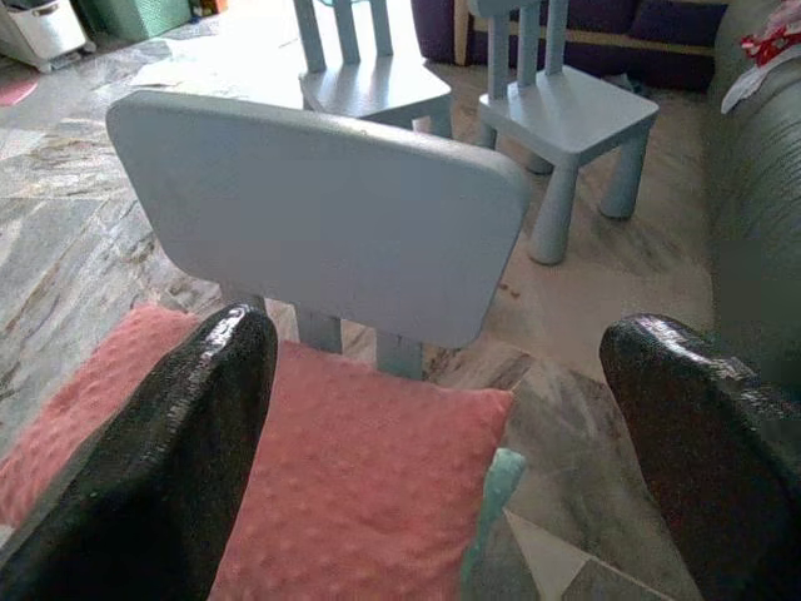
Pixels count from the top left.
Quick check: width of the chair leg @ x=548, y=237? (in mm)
About 68 mm, judging by the image.
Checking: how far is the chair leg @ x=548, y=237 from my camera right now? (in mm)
The depth is 1153 mm.
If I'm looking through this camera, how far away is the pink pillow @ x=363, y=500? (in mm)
Approximately 379 mm.
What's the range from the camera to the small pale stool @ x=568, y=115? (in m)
The small pale stool @ x=568, y=115 sits about 1.080 m away.
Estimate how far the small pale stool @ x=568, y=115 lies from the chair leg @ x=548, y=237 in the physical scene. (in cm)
About 26.2 cm apart.
